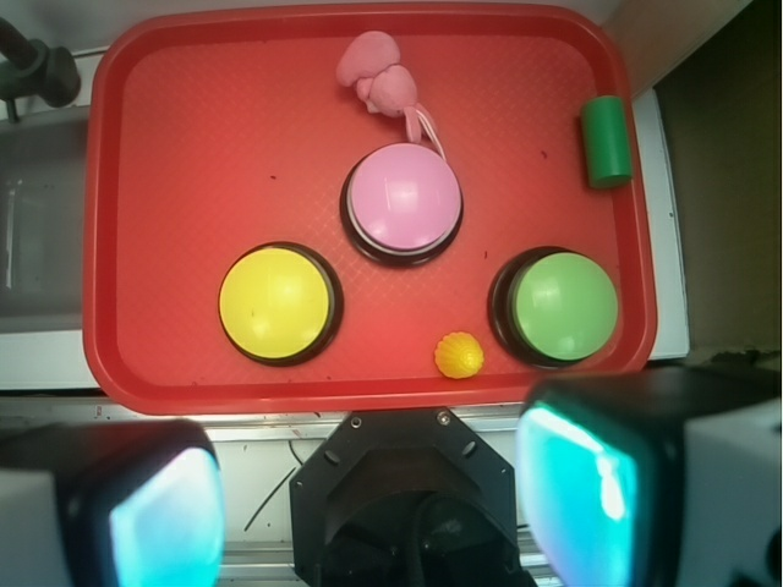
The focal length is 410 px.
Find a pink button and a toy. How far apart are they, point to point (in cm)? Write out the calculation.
Pink button: pixel (403, 202), depth: about 26.5 cm
Toy: pixel (379, 78), depth: about 26.6 cm
Offset across the image: about 8.6 cm
Depth offset = 26.6 - 26.5 = 0.1 cm
Total distance = sqrt(offset across the image^2 + depth offset^2) = sqrt(8.6^2 + 0.1^2) = 8.6 cm
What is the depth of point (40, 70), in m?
0.27
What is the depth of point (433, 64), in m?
0.31
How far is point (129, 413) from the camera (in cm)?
28.8
